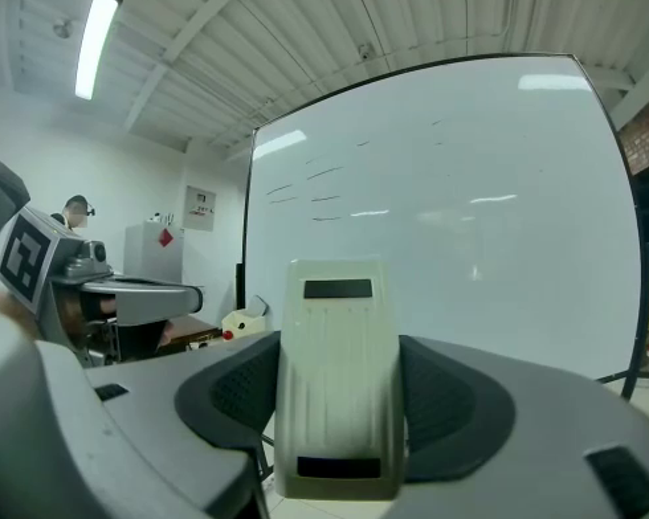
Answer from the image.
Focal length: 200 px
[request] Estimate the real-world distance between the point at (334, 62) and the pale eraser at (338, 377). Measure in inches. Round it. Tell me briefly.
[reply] 75 in
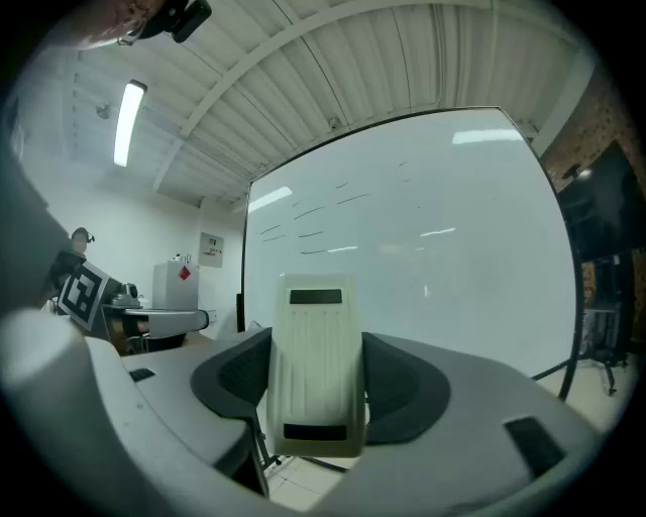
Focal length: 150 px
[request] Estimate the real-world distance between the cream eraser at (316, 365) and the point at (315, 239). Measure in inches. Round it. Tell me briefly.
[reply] 15 in
